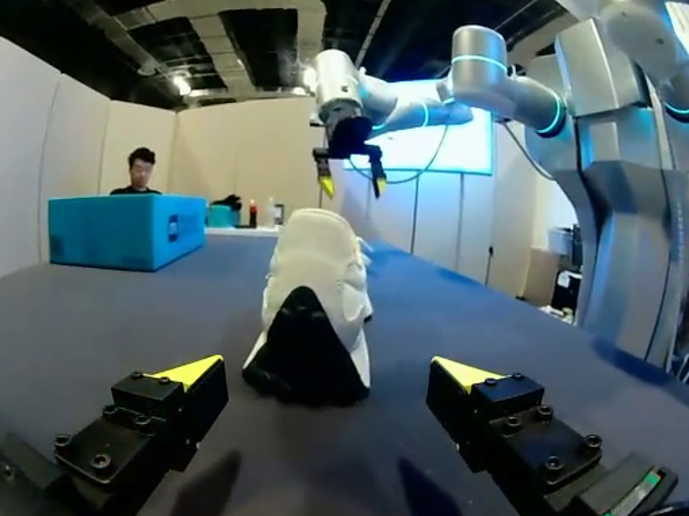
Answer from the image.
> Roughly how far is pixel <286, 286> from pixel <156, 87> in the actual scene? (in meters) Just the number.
5.68
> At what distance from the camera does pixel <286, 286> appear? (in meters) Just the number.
0.17
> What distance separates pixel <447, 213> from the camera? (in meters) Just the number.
2.41
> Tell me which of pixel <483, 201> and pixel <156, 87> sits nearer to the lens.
pixel <483, 201>
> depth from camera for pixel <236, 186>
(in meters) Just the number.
2.42
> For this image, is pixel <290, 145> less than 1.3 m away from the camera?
no
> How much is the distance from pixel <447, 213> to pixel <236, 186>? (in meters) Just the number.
1.92
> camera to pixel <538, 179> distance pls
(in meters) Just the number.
2.64
